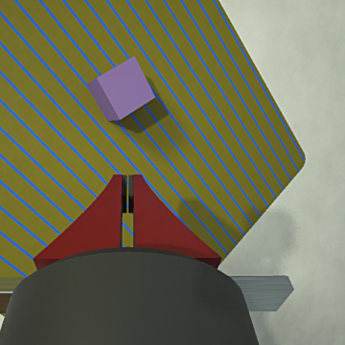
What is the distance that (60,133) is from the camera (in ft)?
0.820

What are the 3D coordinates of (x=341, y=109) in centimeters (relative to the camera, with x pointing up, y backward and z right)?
(8.8, -43.6, 23.4)

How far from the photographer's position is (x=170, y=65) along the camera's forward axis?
29.5 cm

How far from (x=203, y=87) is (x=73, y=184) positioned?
176 millimetres

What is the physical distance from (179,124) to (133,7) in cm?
12.2

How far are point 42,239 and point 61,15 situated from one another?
0.670 feet

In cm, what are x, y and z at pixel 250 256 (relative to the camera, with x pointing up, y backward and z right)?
(-11.1, -39.3, 10.1)

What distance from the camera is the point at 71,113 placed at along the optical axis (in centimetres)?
25.2

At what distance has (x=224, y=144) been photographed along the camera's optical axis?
0.344 metres

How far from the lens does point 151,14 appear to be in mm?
277

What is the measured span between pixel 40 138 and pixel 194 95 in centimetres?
17.0

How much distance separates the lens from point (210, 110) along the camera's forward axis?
1.075 feet

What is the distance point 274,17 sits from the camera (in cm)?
35.3

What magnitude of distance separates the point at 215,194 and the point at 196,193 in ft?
0.085

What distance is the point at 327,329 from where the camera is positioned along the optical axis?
502mm

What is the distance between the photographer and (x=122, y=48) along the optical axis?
0.268 metres

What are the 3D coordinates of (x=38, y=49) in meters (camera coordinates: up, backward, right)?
(0.107, -0.231, -0.116)
